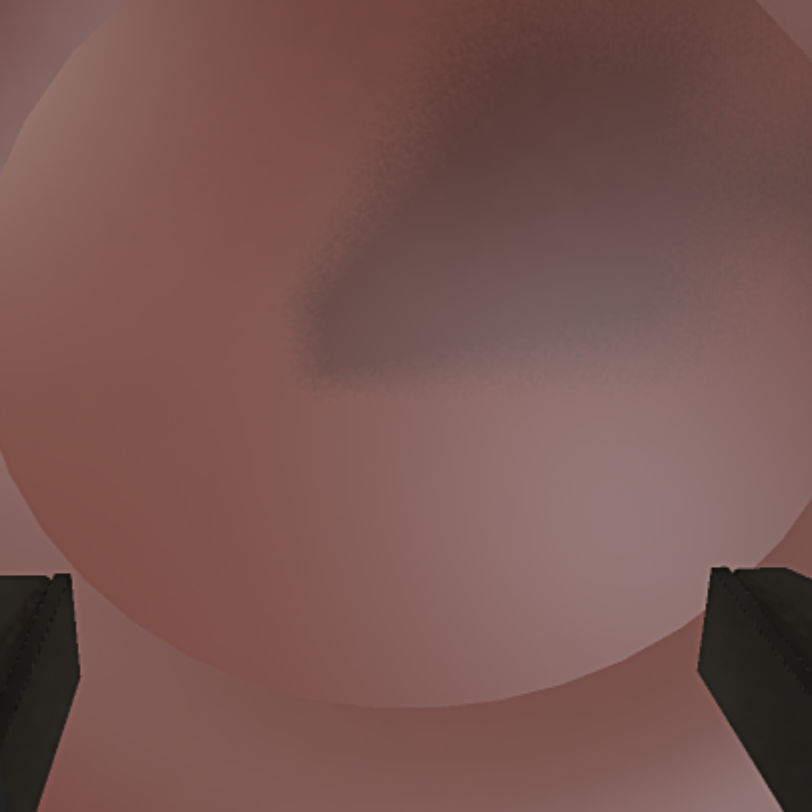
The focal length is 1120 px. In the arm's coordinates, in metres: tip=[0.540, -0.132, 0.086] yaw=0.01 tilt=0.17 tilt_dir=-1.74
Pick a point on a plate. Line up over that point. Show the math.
Plate: pixel (333, 345)
Spot straight below the gripper: (373, 370)
Gap right in the picture ≈ -0.006 m
Gap up in the picture ≈ 0.005 m
Picture right, in the arm's axes = (cos(yaw), sin(yaw)) = (cos(0.01), sin(0.01)) = (1.000, 0.010)
Picture up, in the arm's axes = (-sin(yaw), cos(yaw)) = (-0.010, 1.000)
Move = gap right × picture right + gap up × picture up = -0.006 × (1.000, 0.010) + 0.005 × (-0.010, 1.000) = (-0.006, 0.005) m
Target = tip + move = (0.540, -0.132) + (-0.006, 0.005) = (0.534, -0.127) m
Distance to move = √((-0.006)² + 0.005²) = 0.008 m
Lined up before moving (within 0.02 m)? 0.008 < 0.02, so yes
